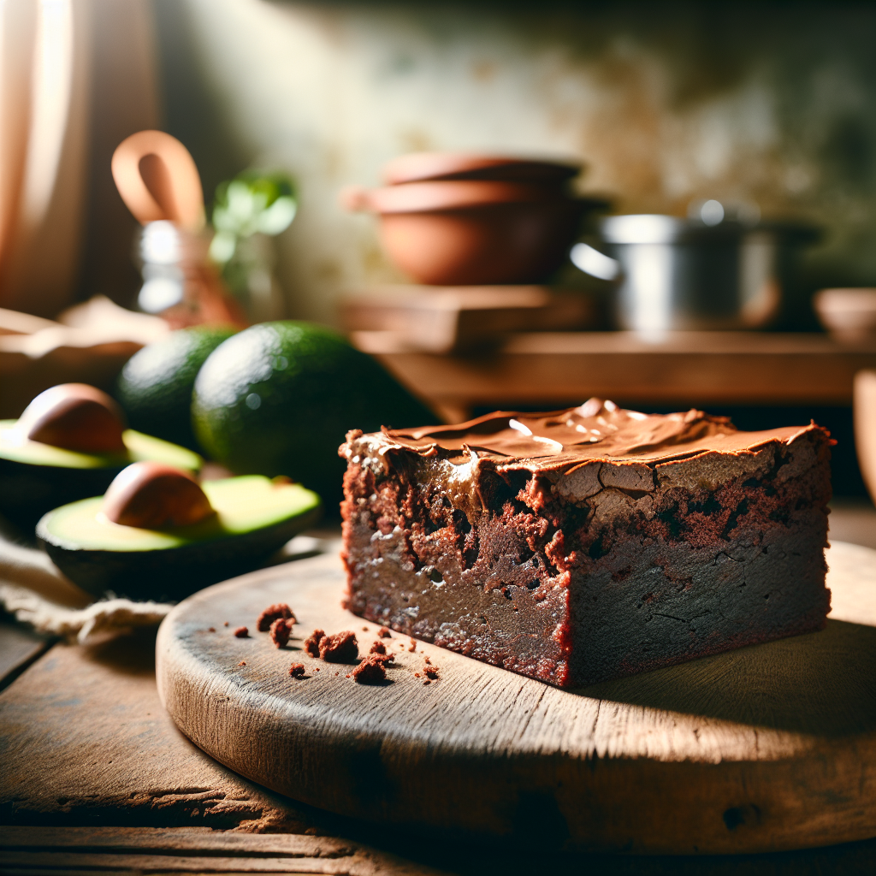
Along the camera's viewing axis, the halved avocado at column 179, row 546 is 440 millimetres out.
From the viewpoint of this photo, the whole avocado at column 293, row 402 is 526 millimetres away.
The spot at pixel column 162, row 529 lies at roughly 449 millimetres from the camera.
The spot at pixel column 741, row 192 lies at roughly 751 millimetres from the camera.
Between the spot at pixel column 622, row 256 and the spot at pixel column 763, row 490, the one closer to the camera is the spot at pixel column 763, row 490.
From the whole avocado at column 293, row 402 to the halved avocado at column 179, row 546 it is 102 millimetres.
